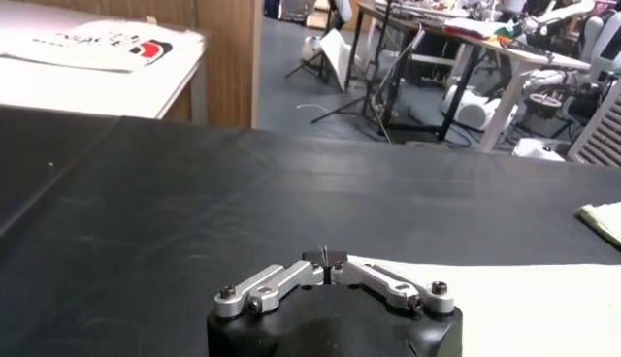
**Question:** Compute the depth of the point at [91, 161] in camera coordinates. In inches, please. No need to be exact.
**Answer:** approximately 12 inches

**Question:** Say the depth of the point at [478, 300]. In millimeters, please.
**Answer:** approximately 247 millimeters

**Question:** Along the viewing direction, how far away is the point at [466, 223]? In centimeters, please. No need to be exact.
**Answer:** approximately 33 centimeters

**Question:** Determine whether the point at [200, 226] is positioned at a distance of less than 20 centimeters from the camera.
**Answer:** no

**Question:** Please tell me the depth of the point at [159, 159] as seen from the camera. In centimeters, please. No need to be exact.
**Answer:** approximately 33 centimeters

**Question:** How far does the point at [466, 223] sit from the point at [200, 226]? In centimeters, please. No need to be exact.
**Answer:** approximately 26 centimeters

